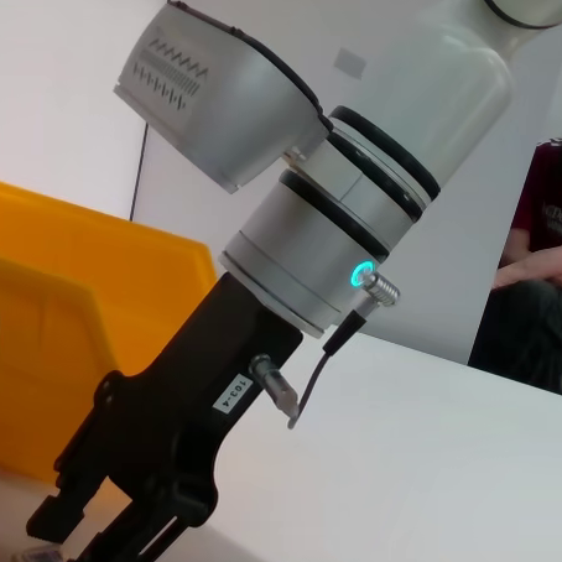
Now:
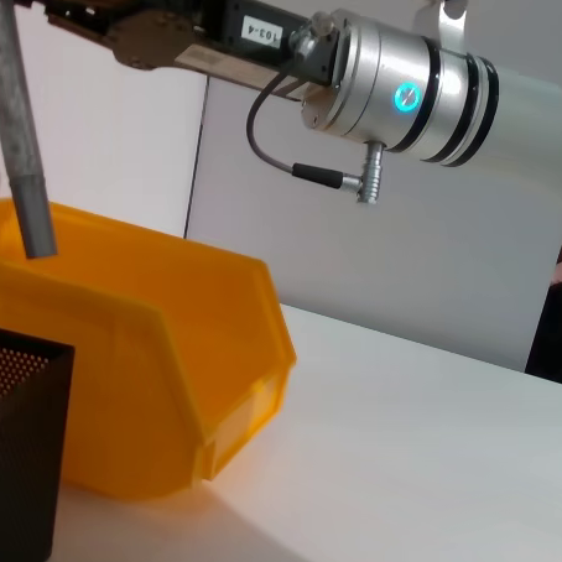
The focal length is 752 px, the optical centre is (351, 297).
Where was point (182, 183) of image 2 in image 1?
[129, 166]
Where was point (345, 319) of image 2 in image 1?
hidden
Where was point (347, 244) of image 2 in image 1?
hidden
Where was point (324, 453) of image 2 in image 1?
[262, 439]
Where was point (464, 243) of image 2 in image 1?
[413, 236]
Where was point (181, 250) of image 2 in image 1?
[120, 230]
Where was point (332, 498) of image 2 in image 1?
[267, 483]
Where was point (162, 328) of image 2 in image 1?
[93, 305]
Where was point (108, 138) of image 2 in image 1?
[51, 115]
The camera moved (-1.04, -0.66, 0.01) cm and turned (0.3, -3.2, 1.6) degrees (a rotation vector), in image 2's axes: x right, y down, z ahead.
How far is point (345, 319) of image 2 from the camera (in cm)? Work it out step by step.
In image 1: hidden, so can't triangulate
Estimated depth ≈ 84.5 cm
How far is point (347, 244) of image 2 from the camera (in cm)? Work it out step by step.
In image 1: hidden, so can't triangulate
Estimated depth ≈ 82.5 cm
